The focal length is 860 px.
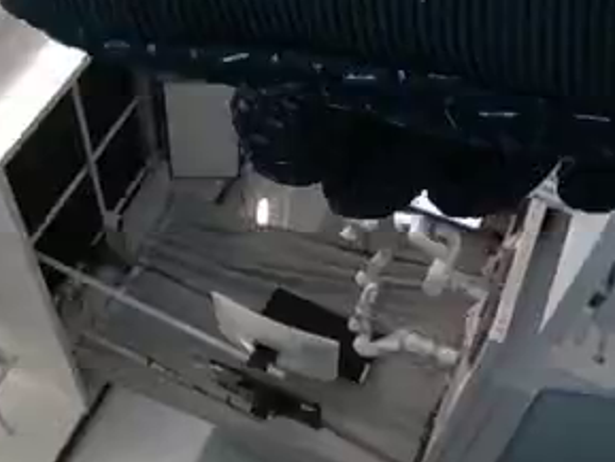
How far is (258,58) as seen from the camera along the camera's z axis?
0.277ft

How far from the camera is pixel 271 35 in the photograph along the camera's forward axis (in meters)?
0.08

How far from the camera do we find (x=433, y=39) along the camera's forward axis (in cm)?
7.5

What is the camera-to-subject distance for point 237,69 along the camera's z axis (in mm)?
87

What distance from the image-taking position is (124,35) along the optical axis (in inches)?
3.49

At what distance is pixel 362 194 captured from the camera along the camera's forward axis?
13.5cm

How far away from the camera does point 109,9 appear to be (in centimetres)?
8.7
